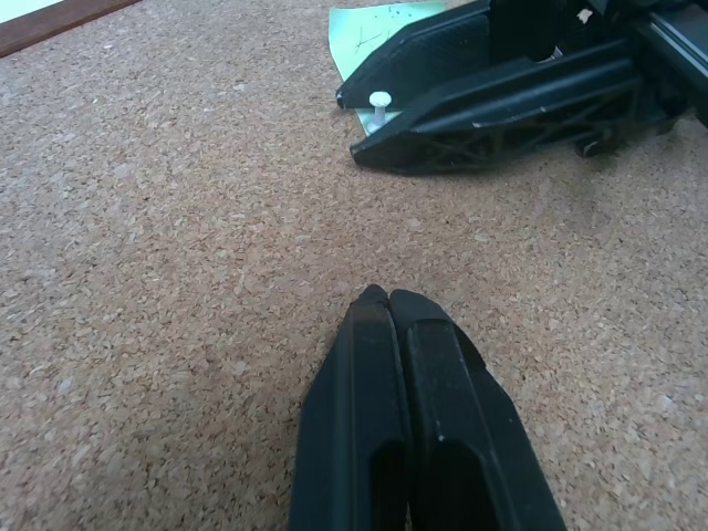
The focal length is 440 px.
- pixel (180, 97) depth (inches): 6
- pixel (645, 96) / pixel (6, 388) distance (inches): 7
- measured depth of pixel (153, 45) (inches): 7
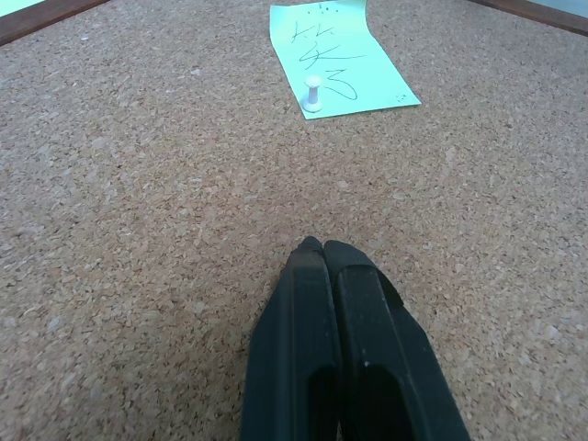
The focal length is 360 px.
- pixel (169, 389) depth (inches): 3
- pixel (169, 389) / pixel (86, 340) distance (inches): 1
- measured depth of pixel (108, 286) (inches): 4
